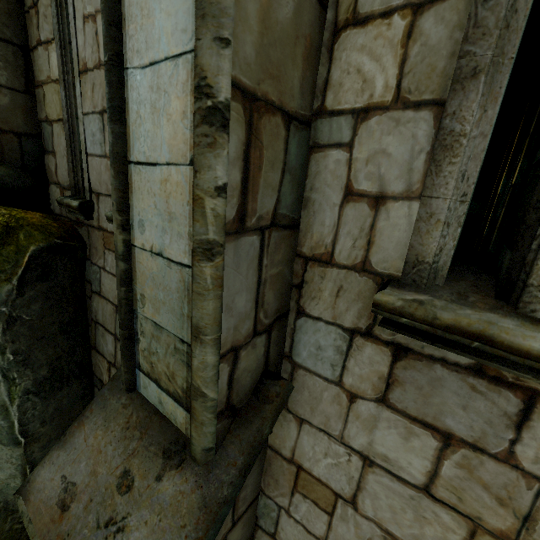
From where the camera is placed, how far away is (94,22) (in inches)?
71.1

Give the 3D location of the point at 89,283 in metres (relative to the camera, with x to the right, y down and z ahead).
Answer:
(-1.74, 0.13, 2.59)

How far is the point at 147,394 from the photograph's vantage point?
50.4 inches

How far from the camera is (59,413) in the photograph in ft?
8.09

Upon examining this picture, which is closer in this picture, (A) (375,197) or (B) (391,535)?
(A) (375,197)

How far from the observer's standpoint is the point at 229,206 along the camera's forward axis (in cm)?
79

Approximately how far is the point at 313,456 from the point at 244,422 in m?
0.45

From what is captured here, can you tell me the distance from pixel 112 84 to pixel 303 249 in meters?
0.91

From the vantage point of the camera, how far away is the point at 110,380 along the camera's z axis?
4.66 feet

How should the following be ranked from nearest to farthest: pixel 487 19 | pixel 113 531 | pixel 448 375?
pixel 487 19 < pixel 448 375 < pixel 113 531

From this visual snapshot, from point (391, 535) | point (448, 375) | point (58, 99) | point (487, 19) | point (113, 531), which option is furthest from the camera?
point (58, 99)

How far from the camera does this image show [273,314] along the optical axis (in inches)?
45.0

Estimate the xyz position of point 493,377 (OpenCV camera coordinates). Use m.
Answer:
(0.70, 0.34, 0.85)

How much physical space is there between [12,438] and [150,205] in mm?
2629

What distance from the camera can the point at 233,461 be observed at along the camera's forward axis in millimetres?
1020

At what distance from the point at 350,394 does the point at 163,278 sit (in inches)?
35.3

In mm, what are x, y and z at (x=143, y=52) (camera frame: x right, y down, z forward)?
(-401, -690, 857)

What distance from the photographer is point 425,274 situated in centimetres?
89

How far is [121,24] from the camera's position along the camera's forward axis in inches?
35.2

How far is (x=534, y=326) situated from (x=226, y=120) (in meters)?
0.98

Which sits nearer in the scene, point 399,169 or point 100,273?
point 399,169

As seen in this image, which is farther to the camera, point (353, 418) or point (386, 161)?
point (353, 418)

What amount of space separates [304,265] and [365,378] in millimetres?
521
